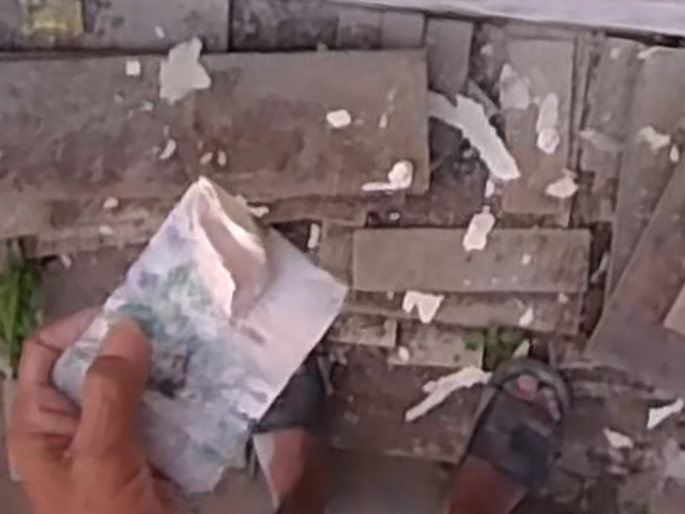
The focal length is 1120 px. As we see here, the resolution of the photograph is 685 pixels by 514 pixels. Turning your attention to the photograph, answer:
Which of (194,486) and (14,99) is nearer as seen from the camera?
(194,486)

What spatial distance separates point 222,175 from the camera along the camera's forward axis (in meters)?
1.275

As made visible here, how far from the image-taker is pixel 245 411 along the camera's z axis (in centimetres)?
45.4

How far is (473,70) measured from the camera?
1.325m

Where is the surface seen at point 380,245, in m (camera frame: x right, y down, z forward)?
(0.046, -0.013, 1.348)

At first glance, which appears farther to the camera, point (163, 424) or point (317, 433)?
point (317, 433)

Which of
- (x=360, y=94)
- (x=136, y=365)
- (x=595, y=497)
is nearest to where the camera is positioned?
(x=136, y=365)

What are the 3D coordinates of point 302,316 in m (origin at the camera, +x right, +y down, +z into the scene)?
(-0.016, 0.024, 0.455)

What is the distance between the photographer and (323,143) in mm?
1265

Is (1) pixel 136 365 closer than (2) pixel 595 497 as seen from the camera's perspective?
Yes

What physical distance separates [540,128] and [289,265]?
920 millimetres

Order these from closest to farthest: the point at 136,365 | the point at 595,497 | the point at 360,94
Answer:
1. the point at 136,365
2. the point at 360,94
3. the point at 595,497

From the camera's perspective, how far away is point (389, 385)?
1405 millimetres

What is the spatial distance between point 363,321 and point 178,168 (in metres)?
0.295

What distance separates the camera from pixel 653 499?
1.426m

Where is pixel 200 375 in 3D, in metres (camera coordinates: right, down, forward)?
(-0.058, 0.049, 0.456)

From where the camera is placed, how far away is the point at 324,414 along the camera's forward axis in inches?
54.49

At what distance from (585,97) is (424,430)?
17.82 inches

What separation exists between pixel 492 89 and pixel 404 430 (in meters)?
0.437

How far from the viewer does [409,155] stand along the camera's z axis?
1.252m

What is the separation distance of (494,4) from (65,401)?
880mm

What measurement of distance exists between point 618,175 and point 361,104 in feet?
1.054

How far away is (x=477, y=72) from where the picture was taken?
132.7 cm
